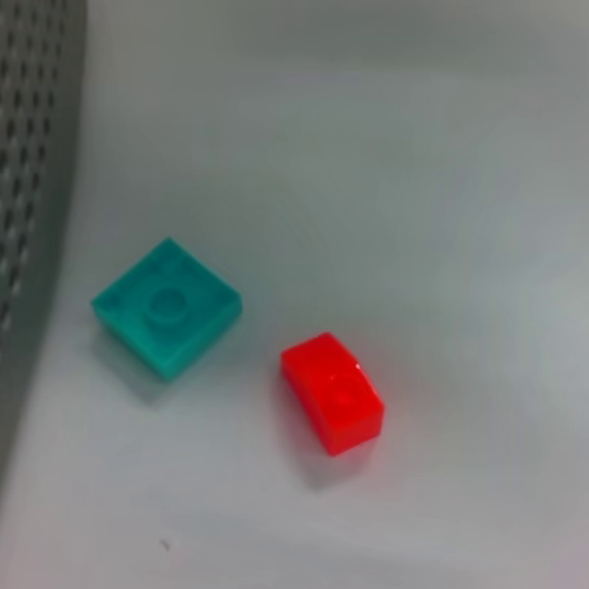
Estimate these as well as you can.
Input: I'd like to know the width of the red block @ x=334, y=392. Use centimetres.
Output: I'd estimate 2cm.
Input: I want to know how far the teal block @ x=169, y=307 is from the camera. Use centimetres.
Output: The camera is 23cm from the teal block @ x=169, y=307.
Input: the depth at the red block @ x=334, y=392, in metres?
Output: That's 0.21m.
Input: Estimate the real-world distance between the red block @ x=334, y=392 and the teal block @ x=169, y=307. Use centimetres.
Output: Roughly 6cm in a straight line.
